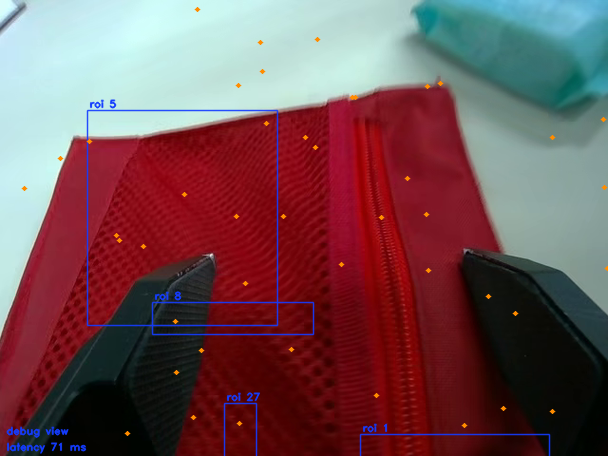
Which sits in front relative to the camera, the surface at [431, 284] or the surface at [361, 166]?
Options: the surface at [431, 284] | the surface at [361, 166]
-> the surface at [431, 284]
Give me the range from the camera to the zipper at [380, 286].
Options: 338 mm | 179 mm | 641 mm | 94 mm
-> 94 mm
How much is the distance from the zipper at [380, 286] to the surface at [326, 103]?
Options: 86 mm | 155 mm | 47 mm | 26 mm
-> 86 mm
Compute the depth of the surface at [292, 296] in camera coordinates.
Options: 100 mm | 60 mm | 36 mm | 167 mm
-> 100 mm
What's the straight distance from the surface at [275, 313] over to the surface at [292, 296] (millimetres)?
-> 6 mm
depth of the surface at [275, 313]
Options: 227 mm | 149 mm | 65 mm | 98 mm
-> 98 mm
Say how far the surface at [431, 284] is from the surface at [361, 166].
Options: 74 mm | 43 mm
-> 43 mm
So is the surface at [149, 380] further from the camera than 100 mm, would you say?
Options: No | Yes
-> No
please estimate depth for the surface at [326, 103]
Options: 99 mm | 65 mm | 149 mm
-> 149 mm
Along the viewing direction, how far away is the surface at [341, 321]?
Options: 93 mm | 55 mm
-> 93 mm
